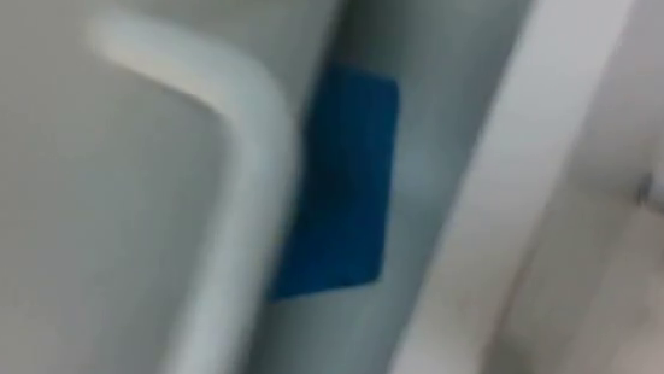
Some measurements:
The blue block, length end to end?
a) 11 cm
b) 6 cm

b) 6 cm

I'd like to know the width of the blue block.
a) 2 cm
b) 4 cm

a) 2 cm

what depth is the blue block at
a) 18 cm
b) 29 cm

a) 18 cm

